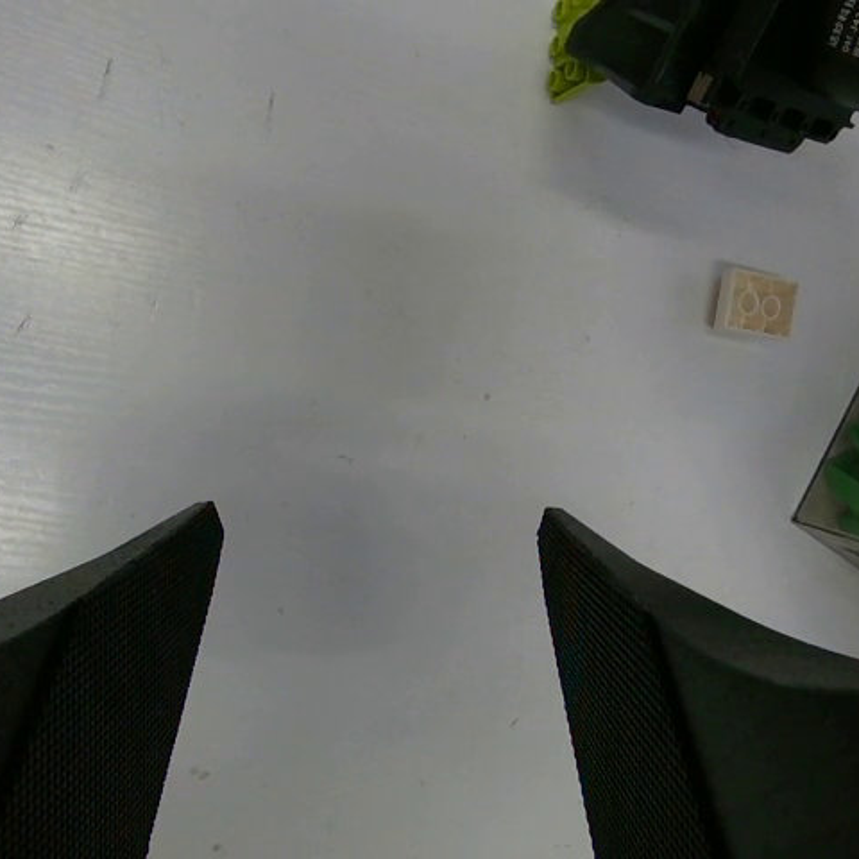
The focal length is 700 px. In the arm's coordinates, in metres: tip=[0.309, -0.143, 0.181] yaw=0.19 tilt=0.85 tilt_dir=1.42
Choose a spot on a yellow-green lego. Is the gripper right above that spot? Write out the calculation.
Yellow-green lego: pixel (571, 76)
Where the gripper would land: (255, 439)
Gap right in the picture ≈ 0.142 m
Gap up in the picture ≈ 0.167 m
Picture right, in the arm's axes = (cos(yaw), sin(yaw)) = (cos(0.19), sin(0.19)) = (0.982, 0.189)
Picture up, in the arm's axes = (-sin(yaw), cos(yaw)) = (-0.189, 0.982)
Move = gap right × picture right + gap up × picture up = 0.142 × (0.982, 0.189) + 0.167 × (-0.189, 0.982) = (0.108, 0.191) m
New position = tip + move = (0.309, -0.143) + (0.108, 0.191) = (0.417, 0.048) m
Length of the move = √(0.108² + 0.191²) = 0.219 m
Lined up (within 0.02 m)? 0.219 ≥ 0.02, so no
